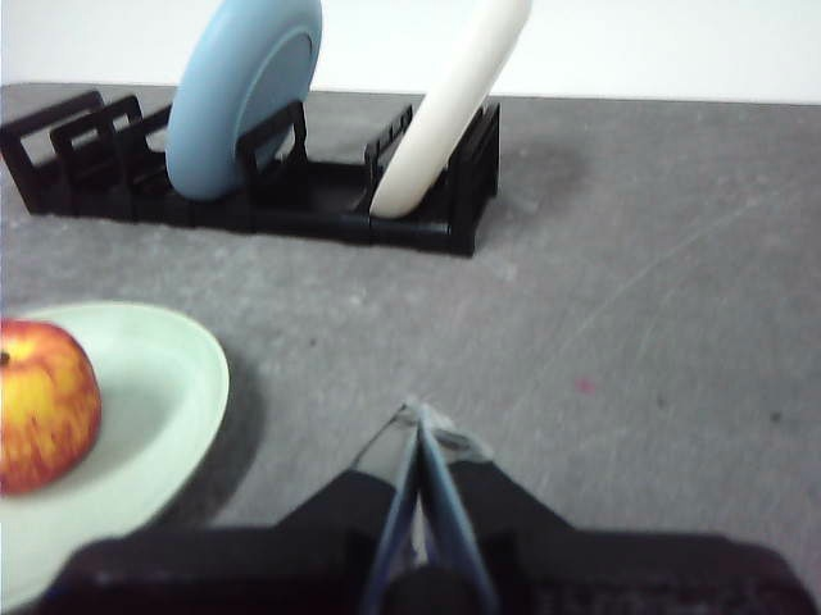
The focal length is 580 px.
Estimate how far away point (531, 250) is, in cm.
42.2
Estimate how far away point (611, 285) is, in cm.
37.9
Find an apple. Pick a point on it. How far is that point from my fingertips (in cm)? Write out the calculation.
Where the fingertips would meet: pixel (420, 417), depth ≈ 13.4 cm
Apple: pixel (44, 404), depth ≈ 23.9 cm
Forward = object depth - fingertip depth = 23.9 - 13.4 = 10.5 cm
Right of the fingertips ≈ -15.4 cm
Down from the fingertips ≈ 1.5 cm
Distance = √(forward² + right² + down²) = √(10.5² + (-15.4)² + 1.5²) = 18.7 cm
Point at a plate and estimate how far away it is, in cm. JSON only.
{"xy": [155, 399], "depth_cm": 31.4}
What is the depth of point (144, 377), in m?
0.329
